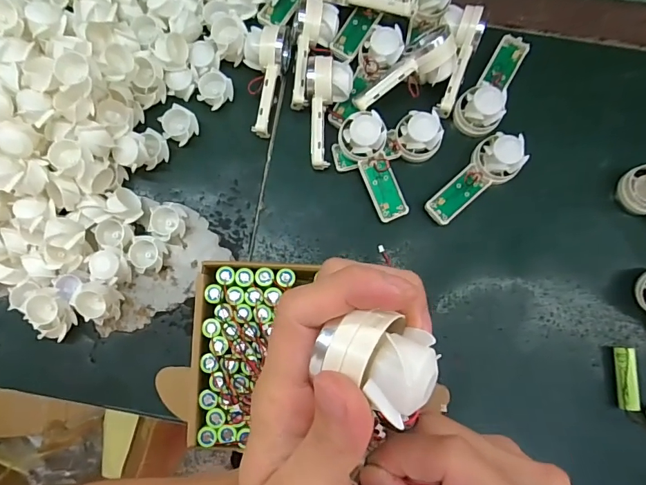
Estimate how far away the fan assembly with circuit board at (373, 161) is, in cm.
36.5
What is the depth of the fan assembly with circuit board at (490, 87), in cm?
37.3
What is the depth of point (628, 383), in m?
0.34
